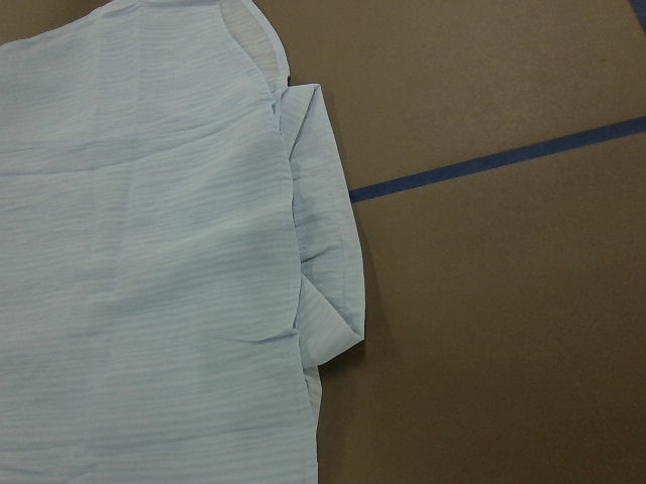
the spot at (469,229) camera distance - 29.0 centimeters.
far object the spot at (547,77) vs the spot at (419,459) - The spot at (547,77).
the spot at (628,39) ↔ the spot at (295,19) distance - 24.7 centimeters.
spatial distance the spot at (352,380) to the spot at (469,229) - 11.8 centimeters.
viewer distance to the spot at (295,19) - 39.4 centimeters.
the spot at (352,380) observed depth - 28.1 centimeters.
